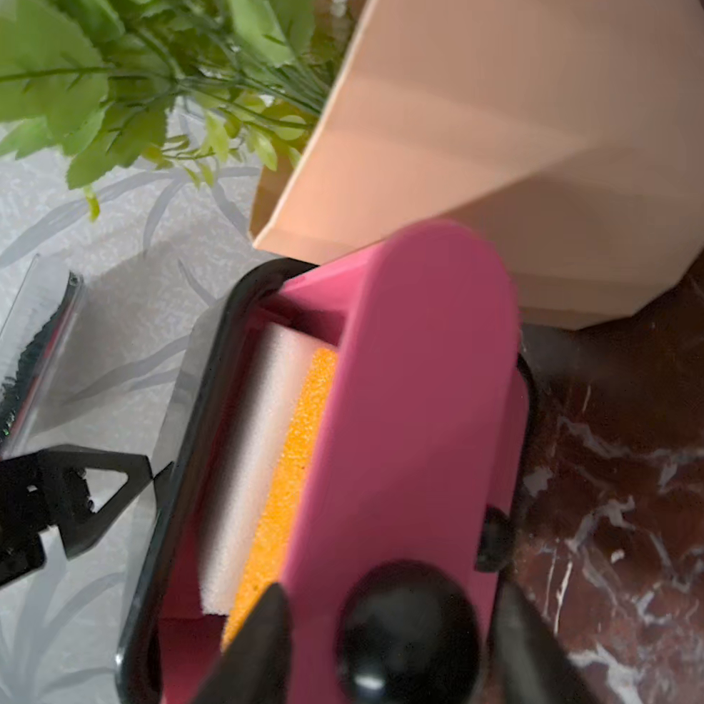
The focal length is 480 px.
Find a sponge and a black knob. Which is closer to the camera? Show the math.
Sponge: at (286, 350), depth ≈ 20.5 cm
Black knob: at (410, 630), depth ≈ 8.6 cm
Compare the depths: 8.6 < 20.5
Closer to the camera: black knob
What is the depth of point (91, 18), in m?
0.192
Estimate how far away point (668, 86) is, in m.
0.173
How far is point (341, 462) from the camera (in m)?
0.101
